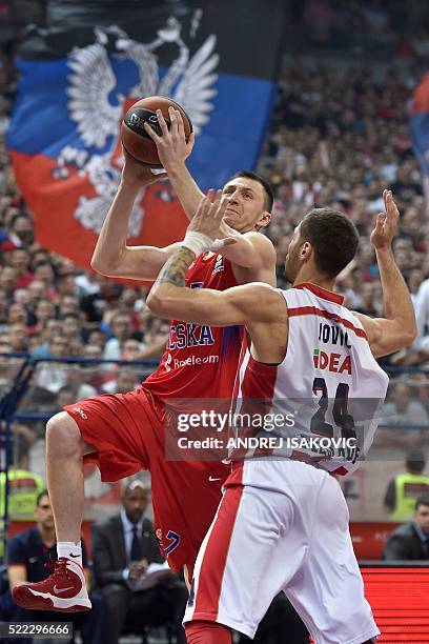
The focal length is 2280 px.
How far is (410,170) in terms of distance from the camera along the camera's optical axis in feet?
127

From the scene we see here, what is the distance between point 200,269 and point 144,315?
10851 millimetres

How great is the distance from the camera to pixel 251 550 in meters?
8.45

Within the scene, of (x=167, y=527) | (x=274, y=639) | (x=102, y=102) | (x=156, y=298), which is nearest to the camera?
(x=156, y=298)

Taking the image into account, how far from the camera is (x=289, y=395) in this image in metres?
8.93

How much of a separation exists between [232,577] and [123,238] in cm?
279

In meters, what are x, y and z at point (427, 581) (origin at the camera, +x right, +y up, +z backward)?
(1.23, -1.50, -13.16)

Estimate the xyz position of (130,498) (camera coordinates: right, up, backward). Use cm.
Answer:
(-62, -132, -1701)

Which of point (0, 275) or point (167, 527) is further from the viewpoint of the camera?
point (0, 275)

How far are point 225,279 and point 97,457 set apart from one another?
1.04m

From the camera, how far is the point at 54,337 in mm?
19896

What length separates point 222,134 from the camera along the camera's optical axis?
70.8ft

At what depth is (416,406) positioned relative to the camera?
18082 millimetres

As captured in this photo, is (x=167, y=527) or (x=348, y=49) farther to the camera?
(x=348, y=49)

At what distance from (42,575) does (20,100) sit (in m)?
7.39

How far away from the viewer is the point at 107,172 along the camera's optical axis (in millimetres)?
21161

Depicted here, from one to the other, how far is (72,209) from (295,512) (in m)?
12.3

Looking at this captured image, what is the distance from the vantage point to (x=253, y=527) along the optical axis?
28.0ft

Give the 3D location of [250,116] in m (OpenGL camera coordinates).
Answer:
(0.35, 1.97, -21.86)

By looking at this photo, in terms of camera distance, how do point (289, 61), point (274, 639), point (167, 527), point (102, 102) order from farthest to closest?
1. point (289, 61)
2. point (102, 102)
3. point (274, 639)
4. point (167, 527)

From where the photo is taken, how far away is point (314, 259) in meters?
9.36

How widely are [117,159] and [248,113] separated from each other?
1539 mm

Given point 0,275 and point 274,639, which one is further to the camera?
point 0,275
